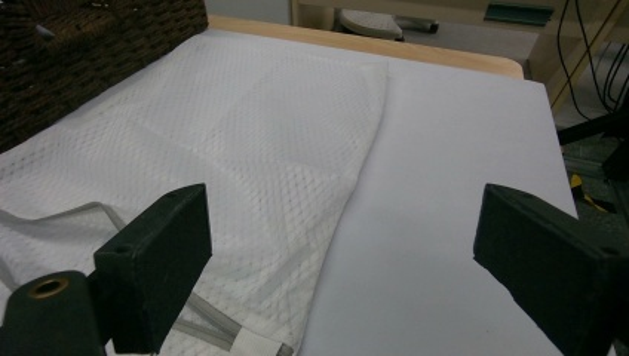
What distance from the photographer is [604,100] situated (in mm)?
1255

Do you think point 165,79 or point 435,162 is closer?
point 435,162

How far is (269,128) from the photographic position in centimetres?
29.5

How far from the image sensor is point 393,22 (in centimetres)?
165.8

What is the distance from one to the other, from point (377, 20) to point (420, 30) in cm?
36.4

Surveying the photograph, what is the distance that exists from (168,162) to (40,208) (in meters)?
0.091

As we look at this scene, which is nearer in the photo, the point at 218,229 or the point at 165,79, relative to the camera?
the point at 218,229

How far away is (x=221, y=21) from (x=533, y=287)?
0.535 metres

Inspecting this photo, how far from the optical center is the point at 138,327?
0.064 m

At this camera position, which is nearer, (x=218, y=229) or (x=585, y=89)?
(x=218, y=229)

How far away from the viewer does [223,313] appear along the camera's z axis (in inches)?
7.03

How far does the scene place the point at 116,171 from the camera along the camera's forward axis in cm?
25.4

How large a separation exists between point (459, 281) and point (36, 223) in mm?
280

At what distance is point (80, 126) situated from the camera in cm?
29.3

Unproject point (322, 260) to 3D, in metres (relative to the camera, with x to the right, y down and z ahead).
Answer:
(0.005, 0.051, 0.200)

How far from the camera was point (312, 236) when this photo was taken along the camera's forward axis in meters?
0.212

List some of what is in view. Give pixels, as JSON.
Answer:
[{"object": "flat white mesh bag", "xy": [221, 134]}]

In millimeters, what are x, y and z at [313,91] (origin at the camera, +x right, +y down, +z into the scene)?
(0, -91, 338)
